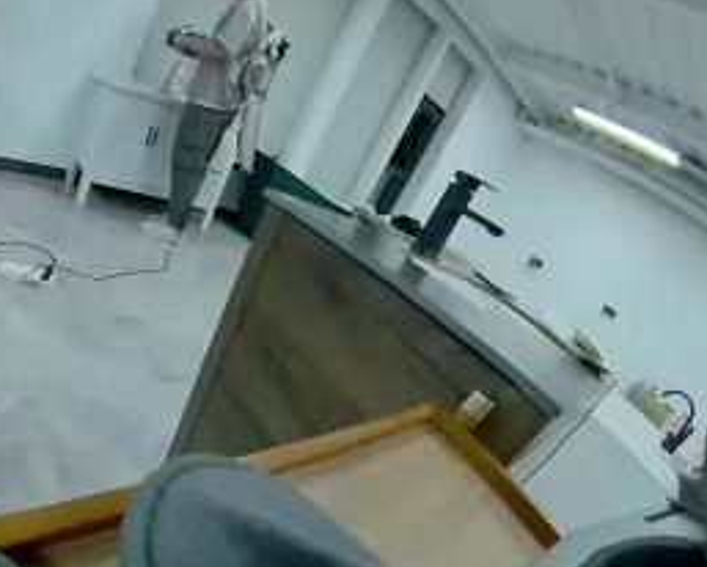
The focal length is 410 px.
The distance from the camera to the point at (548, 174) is 5.3 m.
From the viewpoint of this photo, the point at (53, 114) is 2.2 m away.
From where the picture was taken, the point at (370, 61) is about 3.8 m away.
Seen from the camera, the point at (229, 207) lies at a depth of 3.4 m.
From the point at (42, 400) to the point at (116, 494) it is 1.0 m.
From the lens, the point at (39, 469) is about 0.7 m away.
